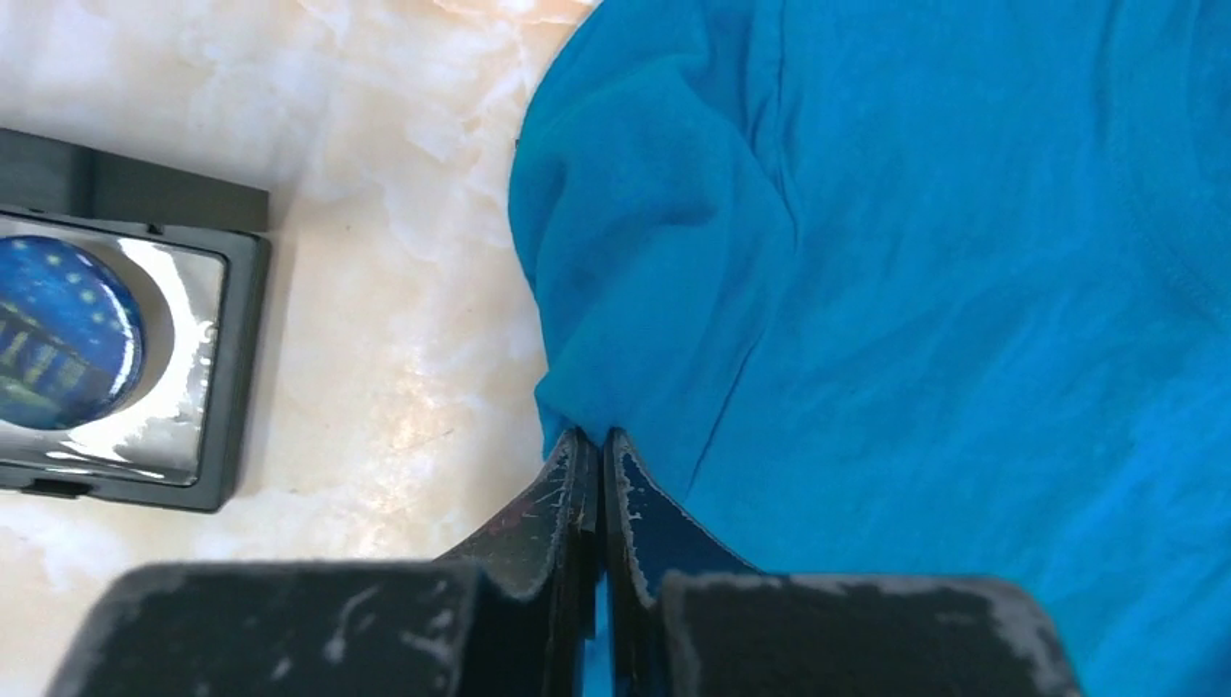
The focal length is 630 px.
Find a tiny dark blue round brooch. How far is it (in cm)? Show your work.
Pixel: (70, 315)
Opposite edges: (72, 246), (72, 427)
Apparent span = 427 − 246 = 181 px
True span ≈ 4.1 cm
Distance = focal length × true span ÷ apparent span = 630 × 4.1 ÷ 181 = 14.3 cm
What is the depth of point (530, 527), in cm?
8.6
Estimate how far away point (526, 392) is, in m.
0.17
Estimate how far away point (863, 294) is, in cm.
18.2
